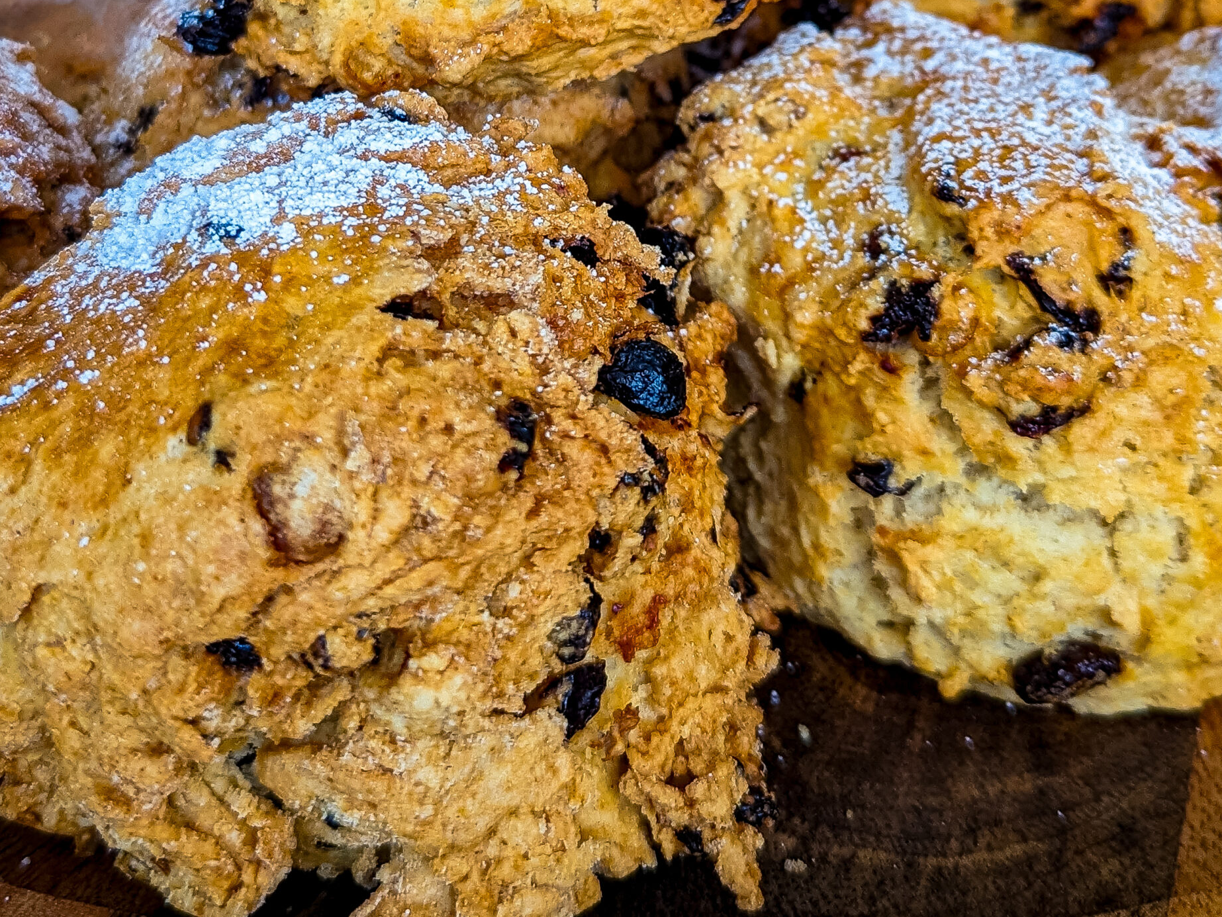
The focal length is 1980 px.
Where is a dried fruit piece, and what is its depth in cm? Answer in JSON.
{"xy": [1064, 671], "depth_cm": 24.9}
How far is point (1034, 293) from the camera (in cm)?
24.1
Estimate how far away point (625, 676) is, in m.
0.233
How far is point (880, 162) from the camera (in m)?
0.258
